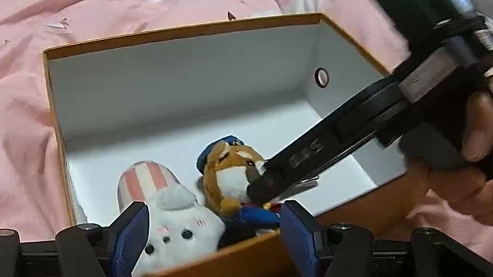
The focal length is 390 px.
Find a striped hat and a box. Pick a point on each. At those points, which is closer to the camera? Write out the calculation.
Striped hat: pixel (143, 177), depth: about 28.6 cm
Box: pixel (158, 96), depth: about 38.0 cm
Depths: 28.6 < 38.0
Closer: striped hat
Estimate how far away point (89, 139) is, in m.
0.376
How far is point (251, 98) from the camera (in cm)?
44.3
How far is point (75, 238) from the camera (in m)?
0.093
